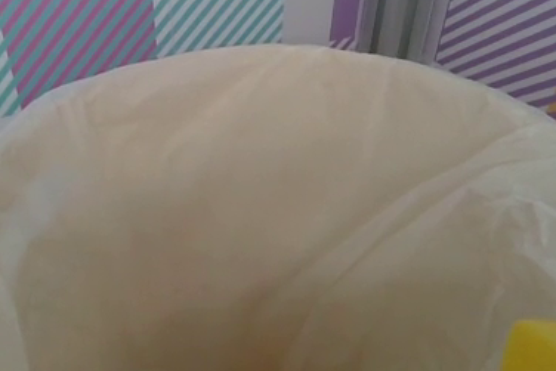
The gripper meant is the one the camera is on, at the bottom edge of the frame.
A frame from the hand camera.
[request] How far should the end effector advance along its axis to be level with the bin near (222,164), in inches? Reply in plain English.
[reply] Roughly 9.4 in ahead of the tips.
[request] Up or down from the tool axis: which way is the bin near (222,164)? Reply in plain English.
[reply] The gripper should go down.
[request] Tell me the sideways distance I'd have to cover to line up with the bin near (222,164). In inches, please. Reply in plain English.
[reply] Should be 0.4 in to the right.
